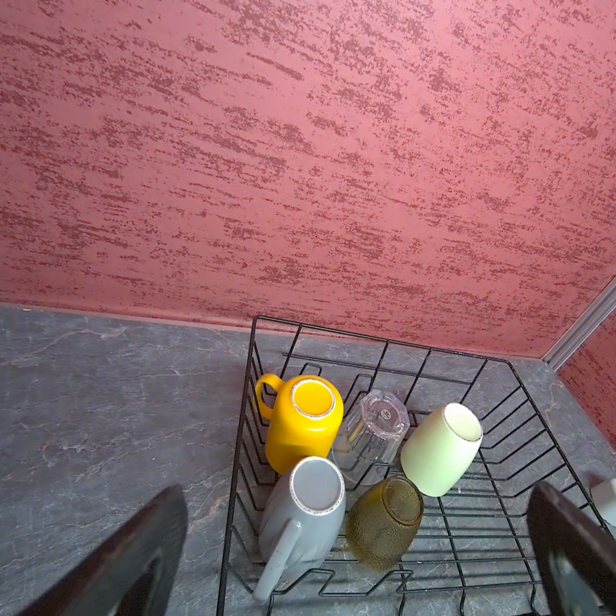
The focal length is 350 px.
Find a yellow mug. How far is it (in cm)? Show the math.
Pixel: (306, 414)
Edge pixels: (270, 424), (343, 413)
Size in pixels = sqrt((343 - 270)**2 + (424 - 413)**2) = 74 px
Physical size ~ 8.2 cm
Distance from the camera = focal length * physical size / size in pixels = 350 * 8.2 / 74 = 38.8 cm
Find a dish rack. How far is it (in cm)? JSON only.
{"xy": [467, 568], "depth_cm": 44.7}
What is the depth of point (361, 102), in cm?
44.5
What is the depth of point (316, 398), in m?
0.396
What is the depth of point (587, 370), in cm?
87.7
